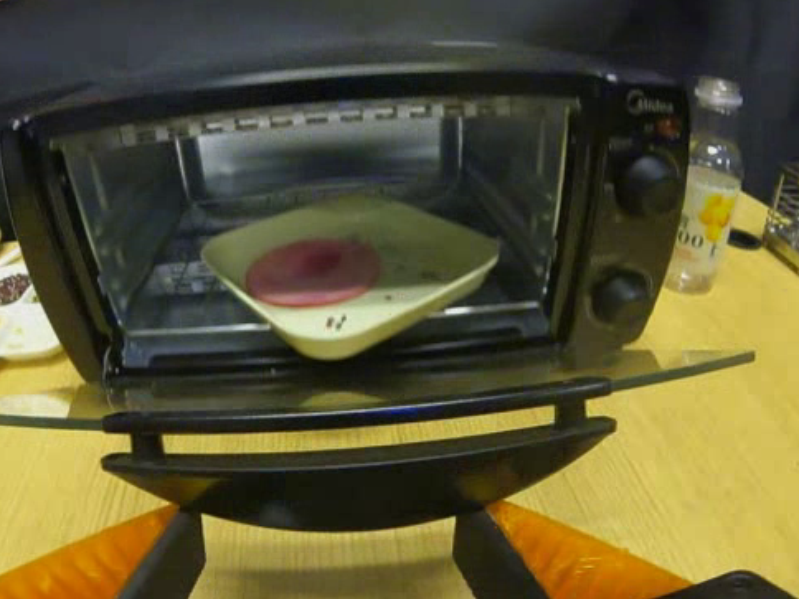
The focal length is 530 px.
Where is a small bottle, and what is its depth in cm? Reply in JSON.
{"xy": [715, 157], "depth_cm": 28.7}
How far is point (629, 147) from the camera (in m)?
0.200
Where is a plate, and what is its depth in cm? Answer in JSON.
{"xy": [438, 253], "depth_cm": 28.5}
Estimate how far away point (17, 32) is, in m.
0.453
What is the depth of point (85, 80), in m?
0.495
